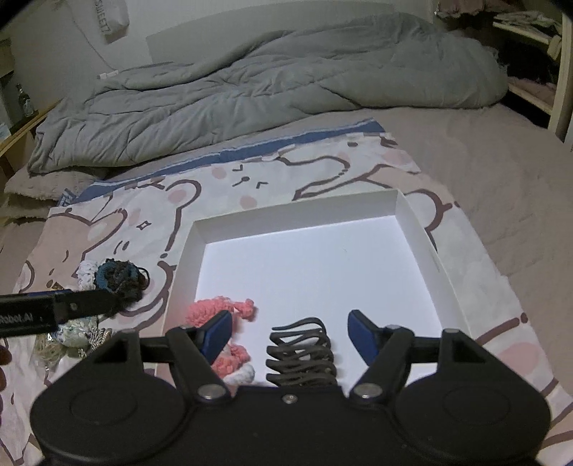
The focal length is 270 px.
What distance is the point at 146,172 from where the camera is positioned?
0.66 metres

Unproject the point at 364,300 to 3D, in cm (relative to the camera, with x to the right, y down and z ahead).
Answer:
(8.6, 6.2, 30.7)

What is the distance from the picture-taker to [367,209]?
15.18 inches

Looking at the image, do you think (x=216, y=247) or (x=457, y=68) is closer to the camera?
(x=216, y=247)

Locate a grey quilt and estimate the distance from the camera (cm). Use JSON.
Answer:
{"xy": [268, 82], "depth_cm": 68.2}

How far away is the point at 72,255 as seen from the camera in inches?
18.09

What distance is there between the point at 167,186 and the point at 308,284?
1.344ft

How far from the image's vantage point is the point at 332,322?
29.6 centimetres

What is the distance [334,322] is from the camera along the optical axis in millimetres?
295

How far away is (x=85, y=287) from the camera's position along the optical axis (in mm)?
346

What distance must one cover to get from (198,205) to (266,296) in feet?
0.84

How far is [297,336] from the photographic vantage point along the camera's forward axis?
0.824 ft

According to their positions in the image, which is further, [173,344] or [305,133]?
[305,133]

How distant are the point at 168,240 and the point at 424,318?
41.4 centimetres

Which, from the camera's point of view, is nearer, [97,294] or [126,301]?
[97,294]

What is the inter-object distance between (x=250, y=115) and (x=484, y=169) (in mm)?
625

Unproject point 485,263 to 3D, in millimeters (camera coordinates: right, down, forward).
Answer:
(261, 19, 291)

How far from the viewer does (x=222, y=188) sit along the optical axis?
511 mm
